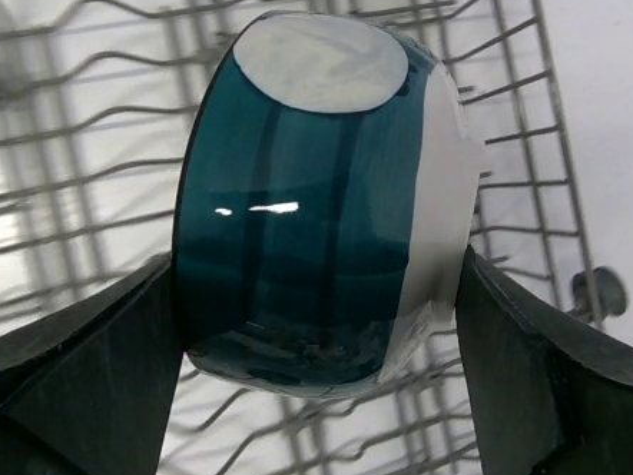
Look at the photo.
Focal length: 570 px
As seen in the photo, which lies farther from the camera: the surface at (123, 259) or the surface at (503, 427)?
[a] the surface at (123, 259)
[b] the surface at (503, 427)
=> a
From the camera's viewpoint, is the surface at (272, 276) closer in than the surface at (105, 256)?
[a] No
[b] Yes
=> b
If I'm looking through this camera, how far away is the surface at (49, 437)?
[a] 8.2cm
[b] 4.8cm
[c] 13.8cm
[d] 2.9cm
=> a
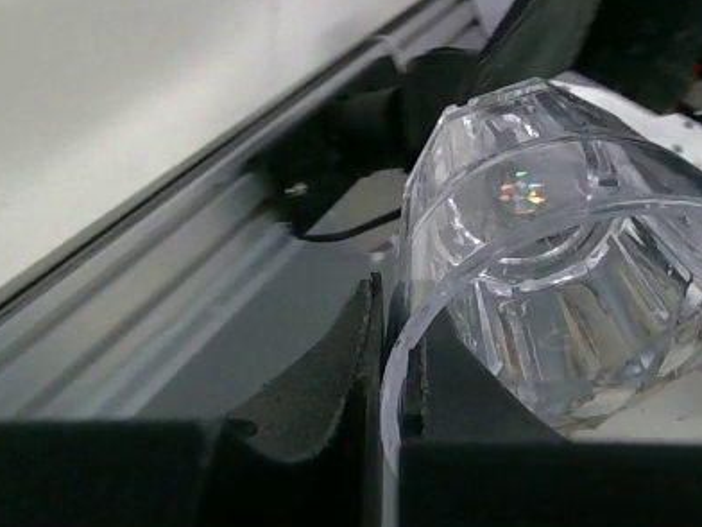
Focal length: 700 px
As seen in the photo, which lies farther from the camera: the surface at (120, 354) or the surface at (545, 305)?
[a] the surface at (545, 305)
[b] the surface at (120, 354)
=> b
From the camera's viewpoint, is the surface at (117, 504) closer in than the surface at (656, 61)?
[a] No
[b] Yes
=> b
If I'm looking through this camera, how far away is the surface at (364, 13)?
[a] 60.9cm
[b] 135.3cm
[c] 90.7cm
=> a
